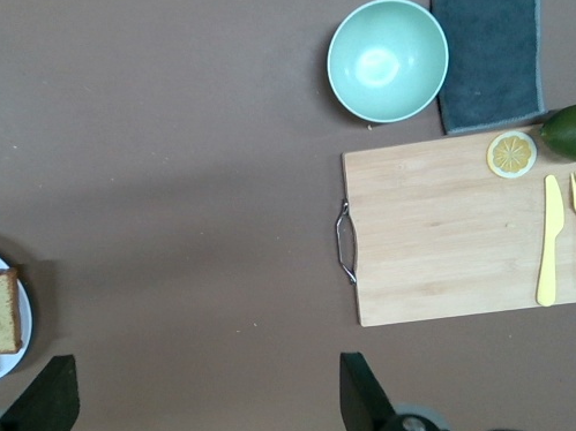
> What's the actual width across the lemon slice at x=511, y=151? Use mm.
59 millimetres
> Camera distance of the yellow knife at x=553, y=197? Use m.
0.555 metres
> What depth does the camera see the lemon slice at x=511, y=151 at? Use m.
0.544 metres
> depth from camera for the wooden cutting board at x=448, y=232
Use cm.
57.1 centimetres
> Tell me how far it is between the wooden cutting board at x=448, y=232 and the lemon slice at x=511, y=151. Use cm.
12.4 centimetres
